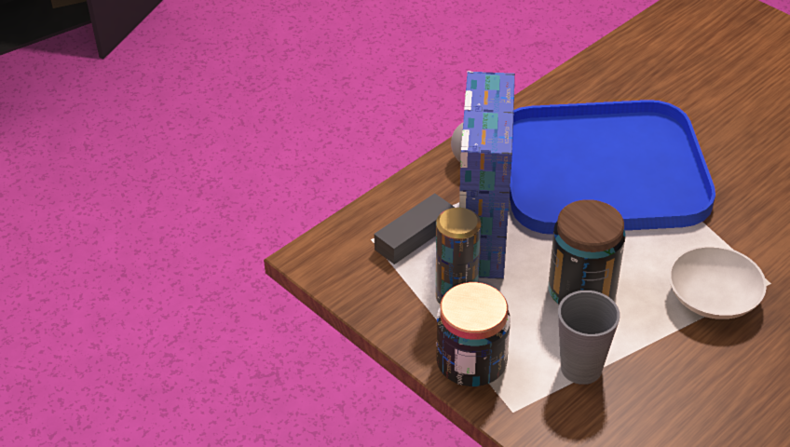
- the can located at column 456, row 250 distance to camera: 1.49m.
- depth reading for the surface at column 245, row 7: 3.46m.
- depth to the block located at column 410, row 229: 1.63m.
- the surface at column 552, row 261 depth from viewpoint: 1.54m.
